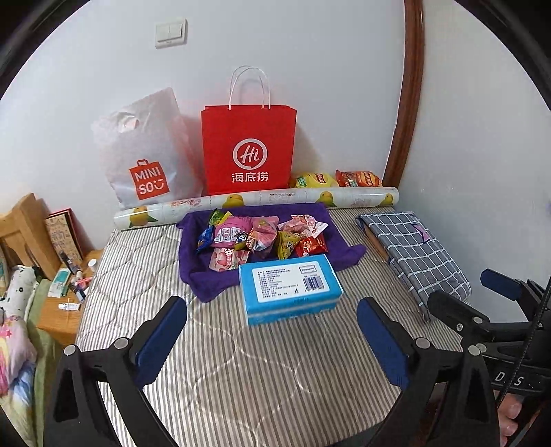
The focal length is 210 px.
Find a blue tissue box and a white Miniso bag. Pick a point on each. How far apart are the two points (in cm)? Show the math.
Blue tissue box: pixel (297, 286), depth ≈ 32.0 cm
White Miniso bag: pixel (150, 162), depth ≈ 40.6 cm
Gap across the image ≈ 40.5 cm
Depth gap = 40.6 - 32.0 = 8.6 cm
Total distance = √(gap across the image² + depth gap²) = √(40.5² + 8.6²) = 41.4 cm
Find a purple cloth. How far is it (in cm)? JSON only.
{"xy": [207, 284], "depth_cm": 34.7}
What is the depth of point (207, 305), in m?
0.35
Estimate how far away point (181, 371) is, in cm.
24.9
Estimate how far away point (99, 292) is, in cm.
32.8
